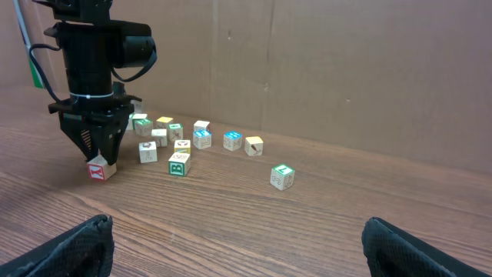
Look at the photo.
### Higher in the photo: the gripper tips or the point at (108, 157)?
The point at (108, 157) is higher in the photo.

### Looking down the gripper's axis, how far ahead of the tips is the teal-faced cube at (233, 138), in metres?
About 0.410 m, forward only.

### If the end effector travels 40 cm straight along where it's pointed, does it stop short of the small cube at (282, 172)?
no

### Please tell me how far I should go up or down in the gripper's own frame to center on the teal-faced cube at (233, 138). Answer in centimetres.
Go 15.0 cm down.

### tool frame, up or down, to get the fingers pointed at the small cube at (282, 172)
You'd move down.

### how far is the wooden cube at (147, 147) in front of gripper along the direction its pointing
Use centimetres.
Approximately 34.8 cm.

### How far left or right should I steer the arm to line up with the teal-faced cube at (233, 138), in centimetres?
For the teal-faced cube at (233, 138): 2.5 cm left.

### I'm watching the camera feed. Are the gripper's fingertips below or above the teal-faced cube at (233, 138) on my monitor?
The gripper's fingertips appear below the teal-faced cube at (233, 138) in the photo.

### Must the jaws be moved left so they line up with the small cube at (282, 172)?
no

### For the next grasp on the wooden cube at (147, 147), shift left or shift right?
The wooden cube at (147, 147)? left.

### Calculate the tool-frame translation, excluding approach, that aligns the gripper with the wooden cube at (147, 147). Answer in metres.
Go 0.184 m left and 0.141 m down.

